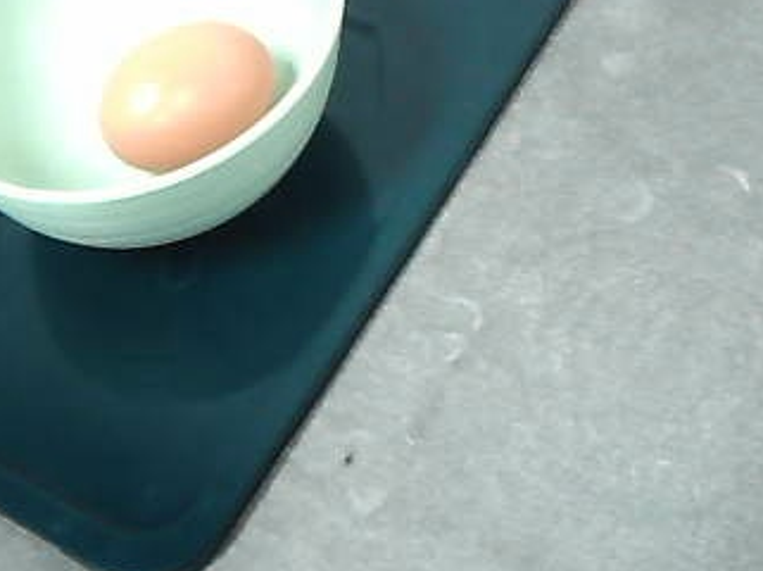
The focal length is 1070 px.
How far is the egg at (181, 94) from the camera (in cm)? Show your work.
True size ≈ 5.6 cm
Edges: (103, 133), (266, 52)
Apparent size = √((266 - 103)² + (133 - 52)²) = 182 px
Distance from the camera = focal length · true size / apparent size = 1070 · 5.6 / 182 = 32.9 cm
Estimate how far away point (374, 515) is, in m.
0.29
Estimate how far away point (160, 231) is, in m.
0.30
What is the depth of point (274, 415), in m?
0.31
